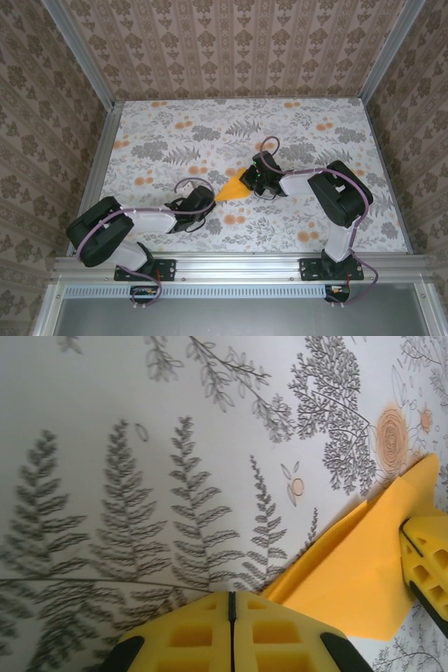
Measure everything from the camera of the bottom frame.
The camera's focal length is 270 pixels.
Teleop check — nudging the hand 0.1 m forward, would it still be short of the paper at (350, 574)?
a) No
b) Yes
a
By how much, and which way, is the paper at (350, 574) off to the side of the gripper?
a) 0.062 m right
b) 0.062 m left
a
